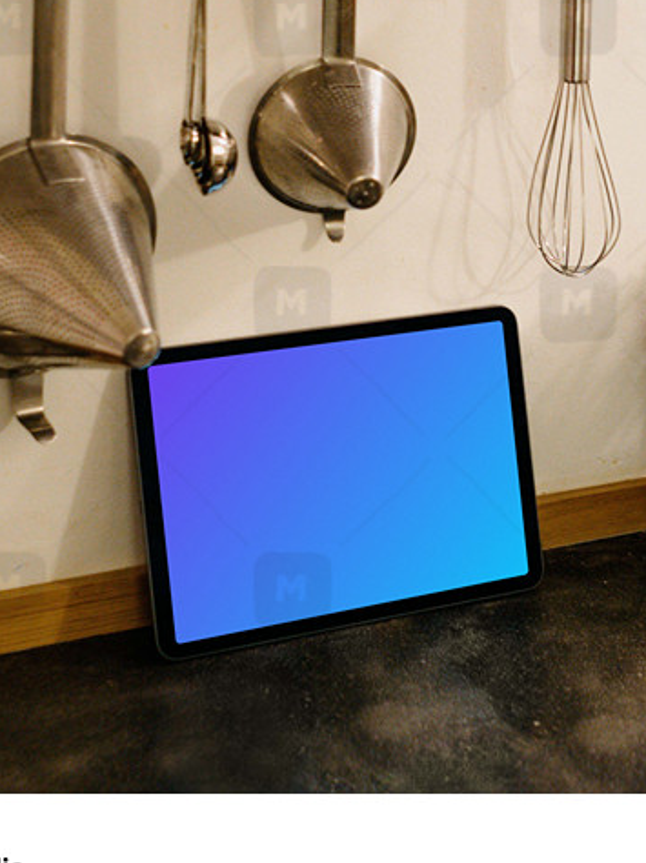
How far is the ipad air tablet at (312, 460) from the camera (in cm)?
112.1
